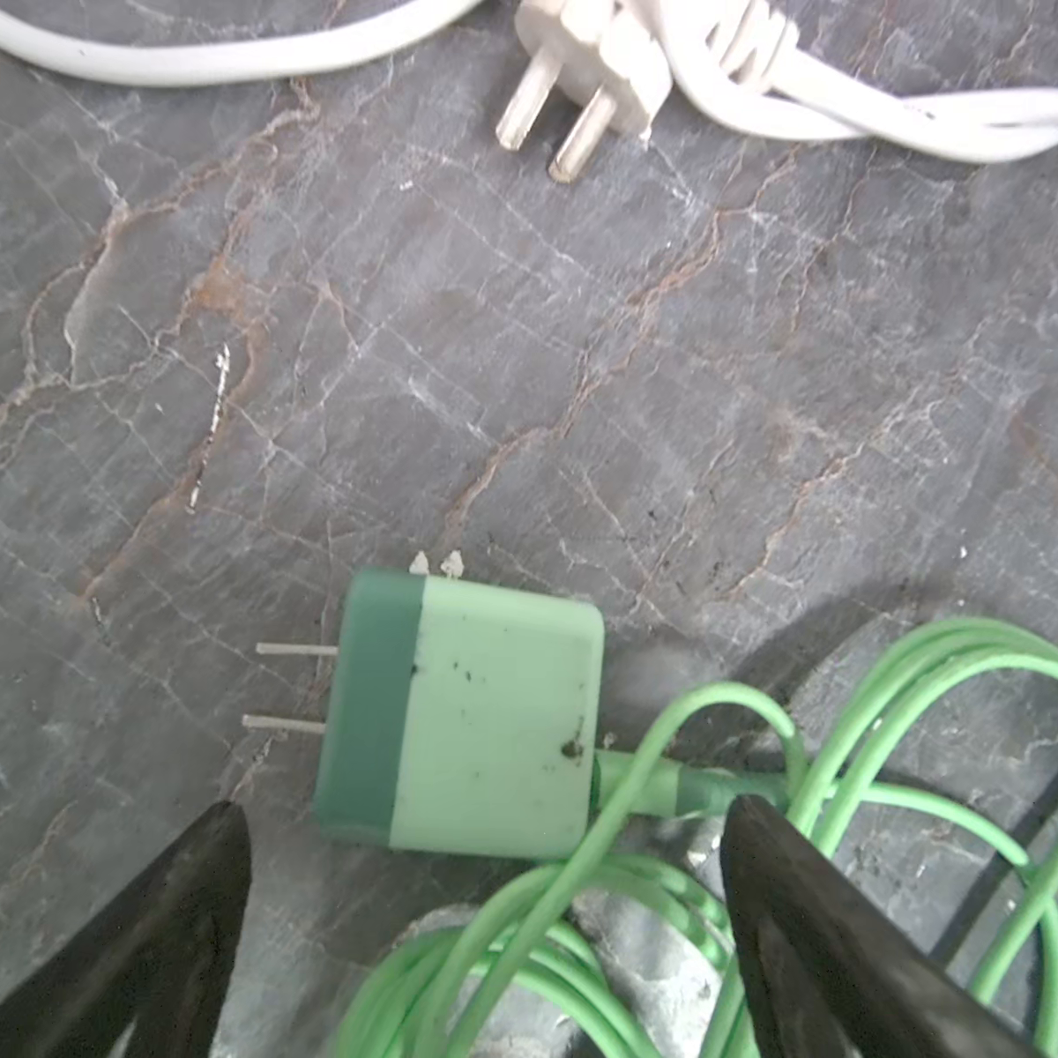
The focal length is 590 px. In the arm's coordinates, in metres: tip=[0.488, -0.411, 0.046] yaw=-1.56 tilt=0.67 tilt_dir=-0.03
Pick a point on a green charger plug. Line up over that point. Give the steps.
Green charger plug: pixel (463, 762)
Going straight down, the gripper lands at: (484, 840)
Error right in the image: about -0.004 m
Error up in the image: about 0.011 m
Image right, in the arm's axes = (cos(yaw), sin(yaw)) = (cos(-1.56), sin(-1.56)) = (0.011, -1.000)
Image up, in the arm's axes = (-sin(yaw), cos(yaw)) = (1.000, 0.011)
Move = error right * image right + error up * image up = -0.004 * (0.011, -1.000) + 0.011 * (1.000, 0.011) = (0.011, 0.004) m
Target = tip + move = (0.488, -0.411) + (0.011, 0.004) = (0.499, -0.407) m
Distance to move = sqrt(0.011^2 + 0.004^2) = 0.012 m
Already lined up (within 0.02 m)? 0.012 < 0.02, so yes
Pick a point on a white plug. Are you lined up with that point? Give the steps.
White plug: pixel (592, 46)
Going straight down, the gripper lands at: (484, 840)
Error right in the image: about 0.021 m
Error up in the image: about 0.132 m
Image right, in the arm's axes = (cos(yaw), sin(yaw)) = (cos(-1.56), sin(-1.56)) = (0.011, -1.000)
Image up, in the arm's axes = (-sin(yaw), cos(yaw)) = (1.000, 0.011)
Move = error right * image right + error up * image up = 0.021 * (0.011, -1.000) + 0.132 * (1.000, 0.011) = (0.132, -0.020) m
Target = tip + move = (0.488, -0.411) + (0.132, -0.020) = (0.620, -0.431) m
Distance to move = sqrt(0.132^2 + (-0.020)^2) = 0.134 m
Lined up (within 0.02 m)? 0.134 >= 0.02, so no
